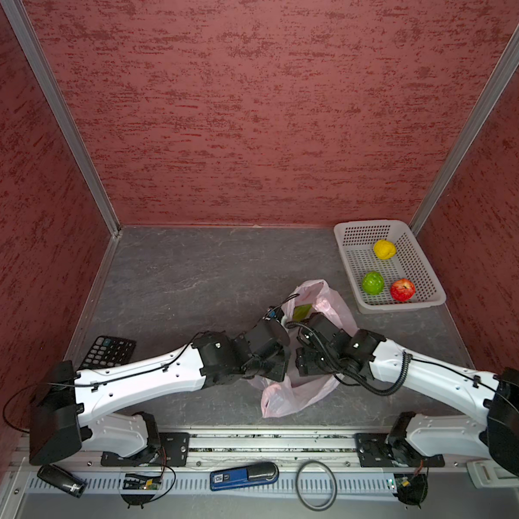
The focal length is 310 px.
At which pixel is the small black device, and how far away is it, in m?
(66, 482), 0.685 m
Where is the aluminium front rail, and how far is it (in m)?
(316, 450), 0.765 m
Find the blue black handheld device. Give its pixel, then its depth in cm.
(266, 471), 67.7 cm
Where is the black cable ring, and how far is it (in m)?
(313, 461), 0.733 m
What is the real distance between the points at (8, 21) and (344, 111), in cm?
86.3
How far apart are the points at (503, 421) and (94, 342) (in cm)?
93.3
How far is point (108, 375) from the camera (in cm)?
44.5
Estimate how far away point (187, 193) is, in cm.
114.8
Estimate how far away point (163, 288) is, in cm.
105.8
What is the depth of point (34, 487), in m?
0.70
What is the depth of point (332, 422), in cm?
80.1
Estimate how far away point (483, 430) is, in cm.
49.0
